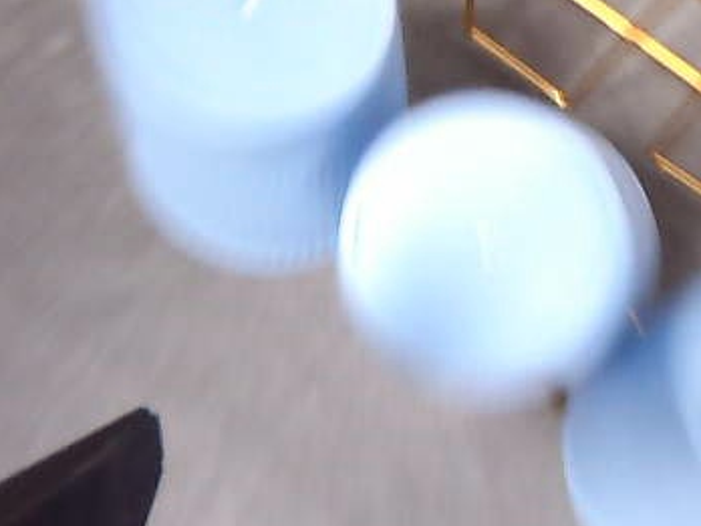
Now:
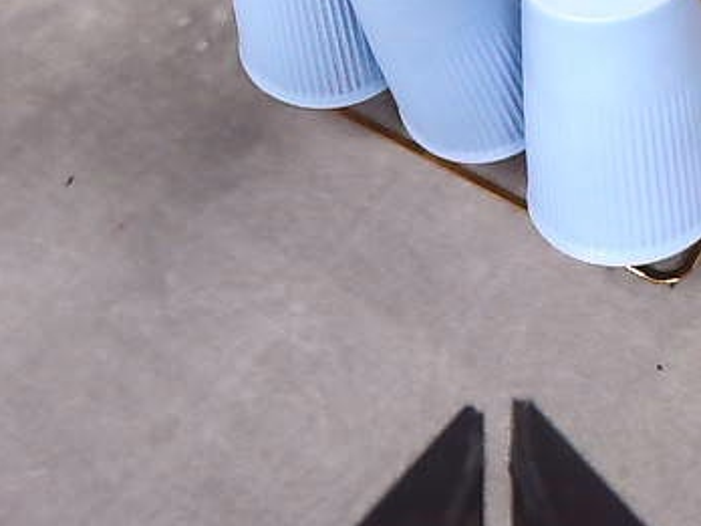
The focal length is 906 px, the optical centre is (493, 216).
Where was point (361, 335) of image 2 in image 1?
out of view
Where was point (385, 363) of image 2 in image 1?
out of view
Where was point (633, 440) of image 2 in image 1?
out of view
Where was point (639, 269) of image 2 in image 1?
hidden
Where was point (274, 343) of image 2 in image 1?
out of view
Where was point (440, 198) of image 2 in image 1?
hidden
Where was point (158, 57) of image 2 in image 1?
out of view
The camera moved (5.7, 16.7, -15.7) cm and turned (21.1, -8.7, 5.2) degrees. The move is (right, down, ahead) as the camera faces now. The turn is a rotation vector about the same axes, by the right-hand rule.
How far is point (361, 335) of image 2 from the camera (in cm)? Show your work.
Same point in image 1: out of view, so can't triangulate
Depth by eye ≈ 39.8 cm
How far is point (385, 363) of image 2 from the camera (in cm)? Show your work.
Same point in image 1: out of view, so can't triangulate
Depth by eye ≈ 38.9 cm
